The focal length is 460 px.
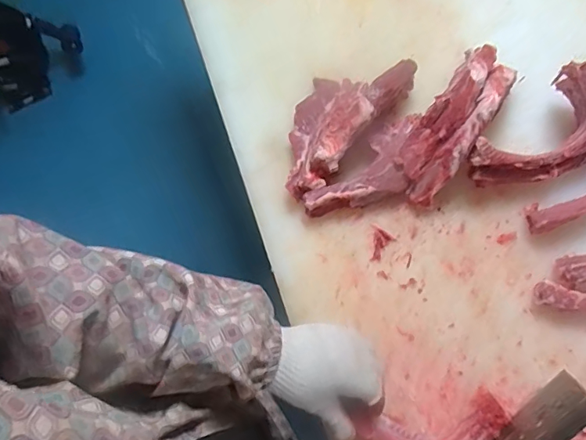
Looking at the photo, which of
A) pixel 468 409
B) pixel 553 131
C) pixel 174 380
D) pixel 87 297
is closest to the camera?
pixel 87 297

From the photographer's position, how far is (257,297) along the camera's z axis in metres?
0.478

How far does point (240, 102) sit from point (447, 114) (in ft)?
0.987

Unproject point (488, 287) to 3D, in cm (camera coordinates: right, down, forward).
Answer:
(25.3, 8.8, 56.8)

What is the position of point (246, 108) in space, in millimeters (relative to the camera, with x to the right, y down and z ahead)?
(-65, -161, 680)

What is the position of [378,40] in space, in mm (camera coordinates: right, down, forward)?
(125, -262, 661)

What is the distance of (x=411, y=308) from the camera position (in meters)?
0.584

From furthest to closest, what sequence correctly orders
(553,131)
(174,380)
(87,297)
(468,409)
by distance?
(553,131)
(468,409)
(174,380)
(87,297)

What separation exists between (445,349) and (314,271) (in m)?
0.196

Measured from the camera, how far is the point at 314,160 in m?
0.582

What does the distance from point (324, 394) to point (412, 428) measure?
151mm

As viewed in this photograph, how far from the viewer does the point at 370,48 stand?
658mm

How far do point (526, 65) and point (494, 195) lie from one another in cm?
20.3

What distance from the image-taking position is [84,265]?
399 millimetres

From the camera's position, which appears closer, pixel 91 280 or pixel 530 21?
pixel 91 280

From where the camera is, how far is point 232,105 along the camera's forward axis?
0.683 metres

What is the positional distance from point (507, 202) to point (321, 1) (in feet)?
1.323

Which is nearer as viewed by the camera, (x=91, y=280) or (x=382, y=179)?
(x=91, y=280)

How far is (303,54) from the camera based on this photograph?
2.224ft

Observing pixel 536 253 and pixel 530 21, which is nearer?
pixel 536 253

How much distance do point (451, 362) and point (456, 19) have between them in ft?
1.593

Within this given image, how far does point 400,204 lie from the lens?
0.604 meters

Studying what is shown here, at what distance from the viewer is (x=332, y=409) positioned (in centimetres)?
50.1
